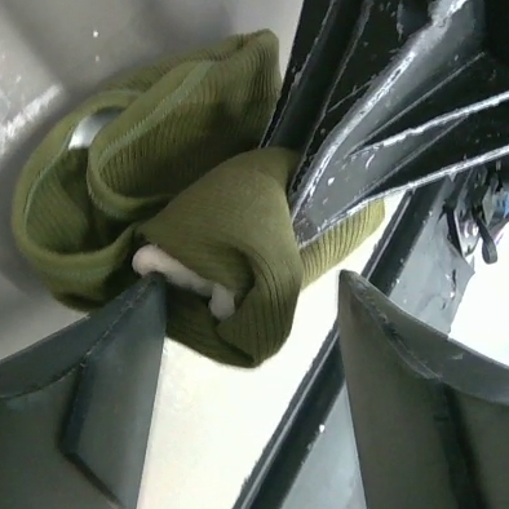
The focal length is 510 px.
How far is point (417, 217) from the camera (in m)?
0.344
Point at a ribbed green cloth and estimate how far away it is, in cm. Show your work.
Pixel: (176, 176)
Edges: (109, 83), (277, 348)
Apparent size = √((277 - 109)² + (348 - 83)²) = 314 px
Physical size ≈ 8.6 cm
Depth = focal length · physical size / apparent size = 510 · 8.6 / 314 = 14.0 cm
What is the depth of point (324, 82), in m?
0.132
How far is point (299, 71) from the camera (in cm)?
13.5
